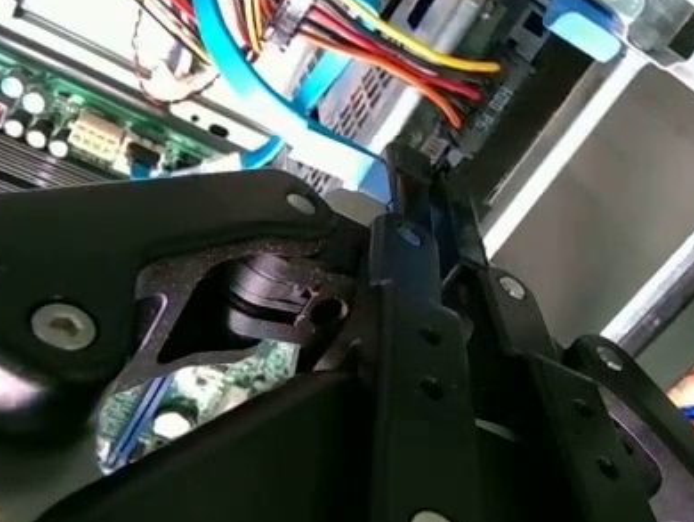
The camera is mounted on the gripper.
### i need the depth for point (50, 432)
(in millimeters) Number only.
71

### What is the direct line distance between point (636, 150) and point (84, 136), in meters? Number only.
0.215

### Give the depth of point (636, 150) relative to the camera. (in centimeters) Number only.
23.9

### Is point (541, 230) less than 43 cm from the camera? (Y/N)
Y

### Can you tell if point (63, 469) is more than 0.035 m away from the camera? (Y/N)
Y

